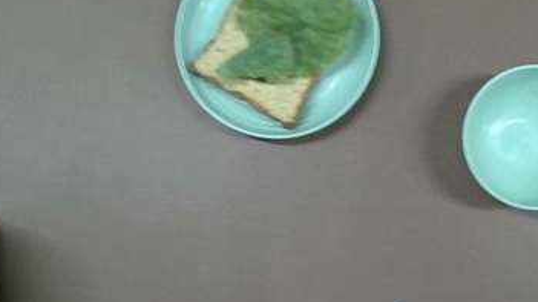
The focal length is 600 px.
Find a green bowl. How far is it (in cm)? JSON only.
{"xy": [537, 134], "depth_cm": 58.5}
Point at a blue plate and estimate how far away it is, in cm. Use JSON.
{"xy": [339, 88], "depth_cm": 59.2}
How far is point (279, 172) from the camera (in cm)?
60.3
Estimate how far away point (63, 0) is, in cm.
60.4
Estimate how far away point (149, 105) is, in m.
0.604
